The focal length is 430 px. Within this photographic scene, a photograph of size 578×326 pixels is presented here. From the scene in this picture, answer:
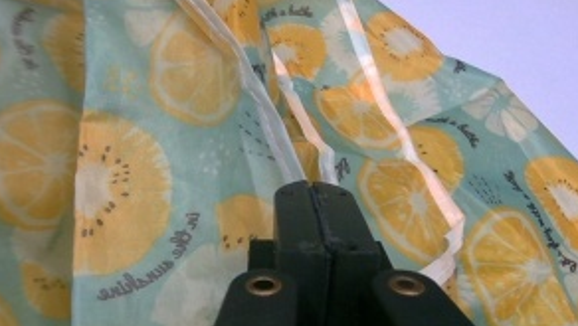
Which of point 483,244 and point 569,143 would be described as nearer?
point 483,244

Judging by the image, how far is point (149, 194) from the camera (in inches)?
4.01

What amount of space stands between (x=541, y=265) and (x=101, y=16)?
17.2 cm

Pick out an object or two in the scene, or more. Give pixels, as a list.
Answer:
- clear zip strip (268, 101)

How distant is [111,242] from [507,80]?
0.895 ft

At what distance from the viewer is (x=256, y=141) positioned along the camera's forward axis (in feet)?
0.38

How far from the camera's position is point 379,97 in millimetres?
205

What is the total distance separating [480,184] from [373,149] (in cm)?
4.6

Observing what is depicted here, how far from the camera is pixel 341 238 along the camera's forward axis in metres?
0.08

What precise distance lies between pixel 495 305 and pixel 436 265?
24 mm

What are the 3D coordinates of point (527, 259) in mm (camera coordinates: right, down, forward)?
(86, 35, 156)

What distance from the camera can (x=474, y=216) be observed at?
167 millimetres

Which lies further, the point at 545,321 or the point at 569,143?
the point at 569,143

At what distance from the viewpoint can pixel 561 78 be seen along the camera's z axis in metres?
0.29

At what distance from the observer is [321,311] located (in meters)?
0.08

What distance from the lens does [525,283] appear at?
5.97 inches

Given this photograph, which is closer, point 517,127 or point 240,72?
point 240,72

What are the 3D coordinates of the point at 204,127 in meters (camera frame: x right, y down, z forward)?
(-0.023, -0.010, 0.116)
